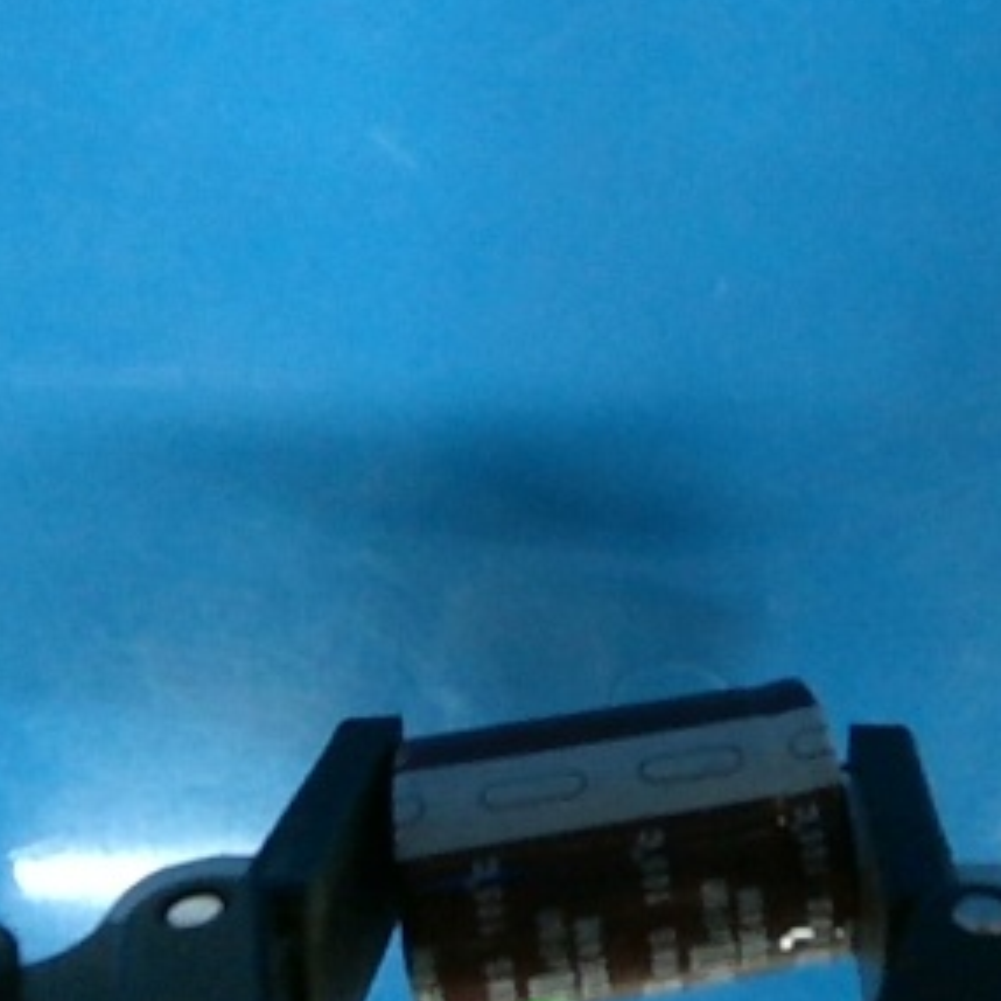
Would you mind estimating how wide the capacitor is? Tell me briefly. Somewhere near 2.7 cm.
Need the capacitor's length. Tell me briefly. 4.4 cm.
